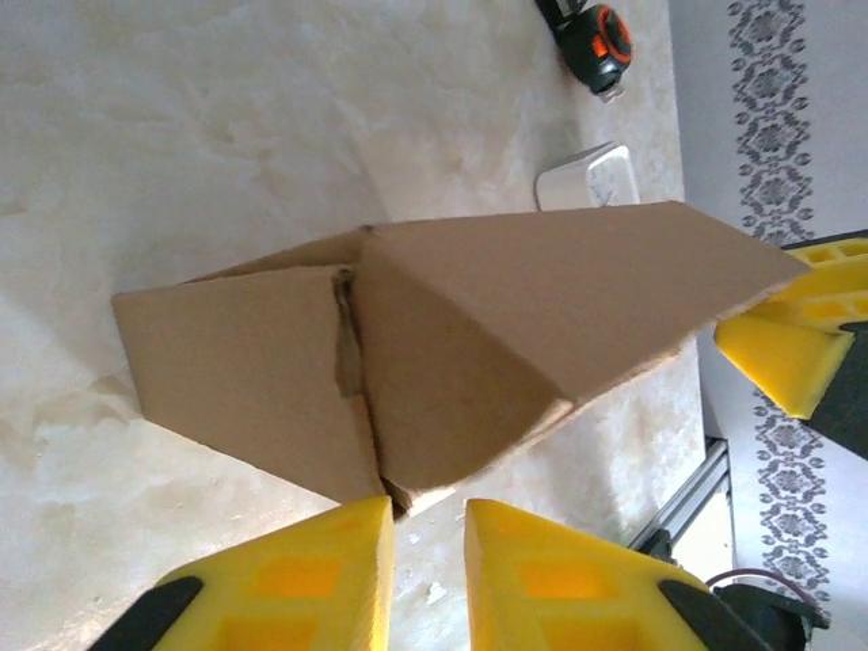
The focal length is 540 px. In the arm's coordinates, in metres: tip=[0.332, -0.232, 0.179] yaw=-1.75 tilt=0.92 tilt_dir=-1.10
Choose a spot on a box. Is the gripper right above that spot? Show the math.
Box: at (375, 360)
Going straight down, the gripper lands at: (128, 428)
Gap right in the image ~ -0.002 m
Gap up in the image ~ 0.029 m
Image right, in the arm's axes = (cos(yaw), sin(yaw)) = (cos(-1.75), sin(-1.75)) = (-0.178, -0.984)
Image up, in the arm's axes = (-sin(yaw), cos(yaw)) = (0.984, -0.178)
Move = gap right * image right + gap up * image up = -0.002 * (-0.178, -0.984) + 0.029 * (0.984, -0.178) = (0.029, -0.003) m
Target = tip + move = (0.332, -0.232) + (0.029, -0.003) = (0.361, -0.235) m
Distance to move = sqrt(0.029**2 + (-0.003)**2) = 0.029 m
Lined up (within 0.02 m)? 0.029 >= 0.02, so no
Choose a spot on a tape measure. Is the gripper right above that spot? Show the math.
Tape measure: at (592, 37)
Going straight down, the gripper lands at: (128, 428)
Gap right in the image ~ 0.289 m
Gap up in the image ~ 0.267 m
Image right, in the arm's axes = (cos(yaw), sin(yaw)) = (cos(-1.75), sin(-1.75)) = (-0.178, -0.984)
Image up, in the arm's axes = (-sin(yaw), cos(yaw)) = (0.984, -0.178)
Move = gap right * image right + gap up * image up = 0.289 * (-0.178, -0.984) + 0.267 * (0.984, -0.178) = (0.211, -0.332) m
Target = tip + move = (0.332, -0.232) + (0.211, -0.332) = (0.543, -0.564) m
Distance to move = sqrt(0.211**2 + (-0.332)**2) = 0.393 m
Lined up (within 0.02 m)? 0.393 >= 0.02, so no
